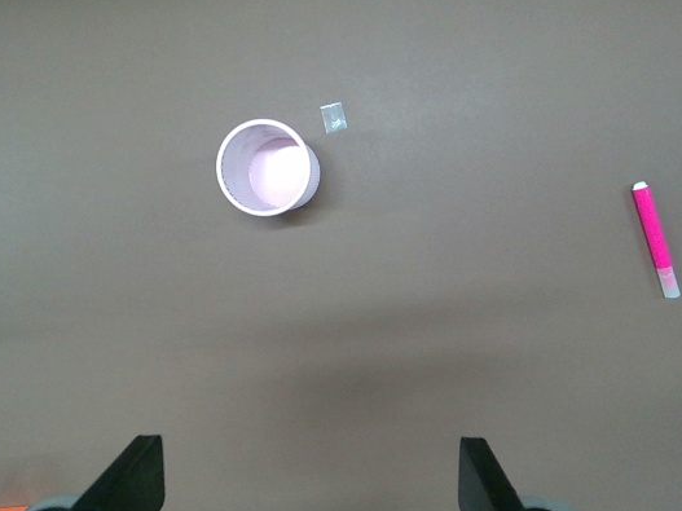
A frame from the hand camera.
<question>How far is the spot at pixel x=404, y=14 from where the picture was taken (meters)? No need to be exact.</question>
<answer>approx. 0.52 metres</answer>
<question>How far is the spot at pixel x=55, y=290 from me, looking through this camera (meters)? No need to be exact.</question>
<answer>approx. 0.60 metres</answer>
<question>Need depth of the spot at pixel x=523, y=207 from the camera. Answer in meters. No need to be exact.</question>
<answer>approx. 0.54 metres</answer>
<question>What's the range from the camera to the spot at pixel x=351, y=329 (meters)? No need to be exact.</question>
<answer>approx. 0.57 metres</answer>
